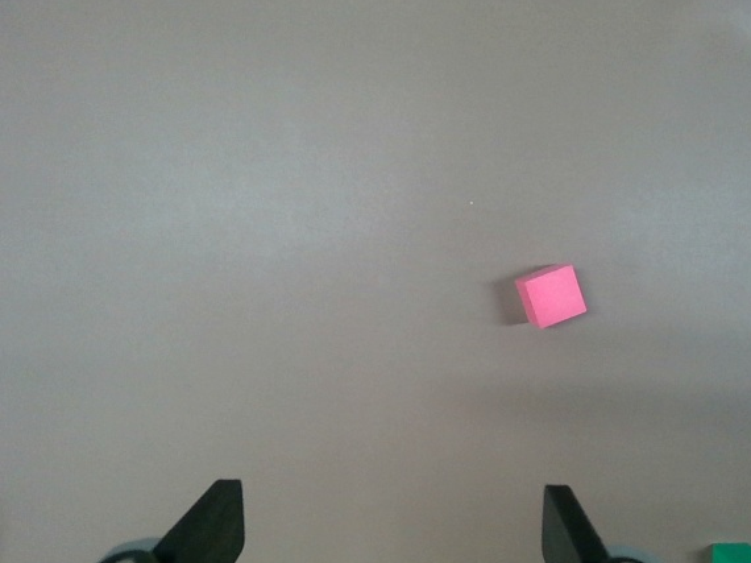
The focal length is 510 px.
Prompt: If you covered the half of the photo that doesn't show the green cube located at (735,561), which half would stay visible, left or right?
Response: Right.

Prompt: In Hebrew reading order, which of the pink cube located at (551,297) or the green cube located at (735,561) would be read first?
Response: The green cube.

Prompt: If a spotlight crossed the photo starting at the left edge, would it light the pink cube located at (551,297) after or before lighting the centre?
Response: After.

